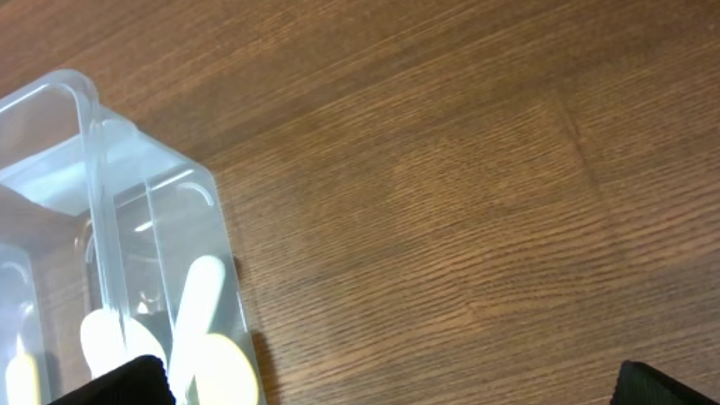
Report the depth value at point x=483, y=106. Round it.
~10 in

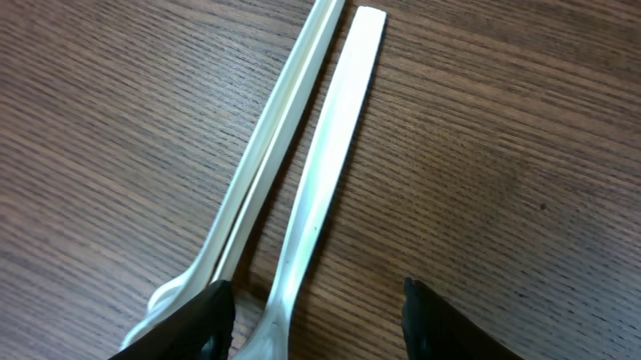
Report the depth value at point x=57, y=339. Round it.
~5 in

